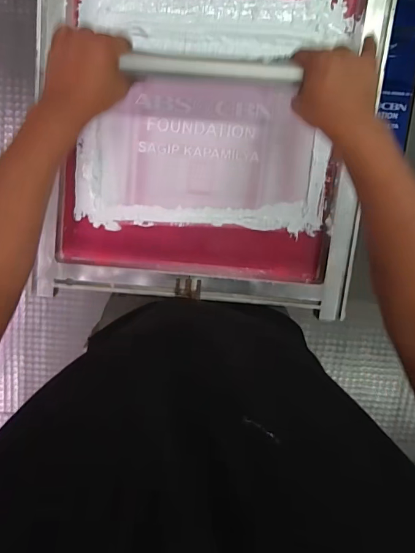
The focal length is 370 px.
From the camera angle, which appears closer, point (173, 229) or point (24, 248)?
point (24, 248)

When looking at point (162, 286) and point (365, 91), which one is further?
point (162, 286)

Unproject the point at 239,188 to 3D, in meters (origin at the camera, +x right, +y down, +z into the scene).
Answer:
(0.048, -0.136, 0.549)

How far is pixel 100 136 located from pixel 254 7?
0.936ft

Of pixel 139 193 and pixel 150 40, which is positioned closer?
pixel 150 40

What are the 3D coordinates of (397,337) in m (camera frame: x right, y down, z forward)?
(0.169, 0.050, 0.363)

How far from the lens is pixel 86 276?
1.771 feet

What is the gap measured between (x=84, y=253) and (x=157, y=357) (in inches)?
7.56

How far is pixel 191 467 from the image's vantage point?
0.51 meters

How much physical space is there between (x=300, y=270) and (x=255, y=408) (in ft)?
0.71

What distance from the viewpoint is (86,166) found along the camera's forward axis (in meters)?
0.52

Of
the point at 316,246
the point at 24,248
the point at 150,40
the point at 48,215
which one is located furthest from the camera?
the point at 316,246

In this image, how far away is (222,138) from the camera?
1.711 feet

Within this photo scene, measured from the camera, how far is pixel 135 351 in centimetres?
52.7

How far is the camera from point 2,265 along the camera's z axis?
32.2 centimetres

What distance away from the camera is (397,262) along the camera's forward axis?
355 millimetres

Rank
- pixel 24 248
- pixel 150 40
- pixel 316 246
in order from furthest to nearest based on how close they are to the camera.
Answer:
pixel 316 246
pixel 150 40
pixel 24 248

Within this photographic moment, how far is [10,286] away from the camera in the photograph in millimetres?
336

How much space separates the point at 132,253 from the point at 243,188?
199mm

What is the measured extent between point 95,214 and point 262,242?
10.36 inches

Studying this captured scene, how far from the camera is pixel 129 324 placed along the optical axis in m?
0.54

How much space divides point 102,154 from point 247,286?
0.29 metres

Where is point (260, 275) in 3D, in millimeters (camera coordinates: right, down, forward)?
(82, -8, 602)
